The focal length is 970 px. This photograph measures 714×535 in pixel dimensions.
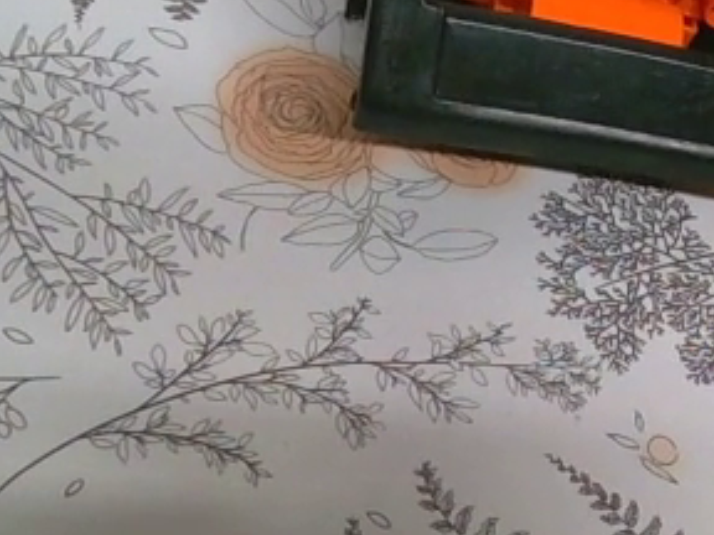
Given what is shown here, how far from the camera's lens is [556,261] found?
0.764 feet

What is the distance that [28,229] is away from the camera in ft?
0.704

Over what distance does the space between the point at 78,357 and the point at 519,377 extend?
0.093m

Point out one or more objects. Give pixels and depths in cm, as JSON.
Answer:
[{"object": "table", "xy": [194, 516], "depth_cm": 18.8}]

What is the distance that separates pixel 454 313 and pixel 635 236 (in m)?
0.056

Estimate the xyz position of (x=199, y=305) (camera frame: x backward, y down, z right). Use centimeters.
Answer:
(-21.1, 0.9, -3.3)

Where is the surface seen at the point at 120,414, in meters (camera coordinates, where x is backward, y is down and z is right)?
(-0.196, 0.029, -0.046)

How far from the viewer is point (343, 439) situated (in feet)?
0.658

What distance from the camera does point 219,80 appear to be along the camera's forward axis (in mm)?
243

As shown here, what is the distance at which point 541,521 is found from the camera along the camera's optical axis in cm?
19.8

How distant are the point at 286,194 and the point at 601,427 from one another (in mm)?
89

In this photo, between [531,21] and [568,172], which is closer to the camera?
[531,21]

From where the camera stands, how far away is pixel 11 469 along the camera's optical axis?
18.8 centimetres

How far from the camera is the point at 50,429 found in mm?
193

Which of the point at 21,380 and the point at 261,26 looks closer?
the point at 21,380

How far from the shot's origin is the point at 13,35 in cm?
23.9

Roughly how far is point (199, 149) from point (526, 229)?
7.8 cm
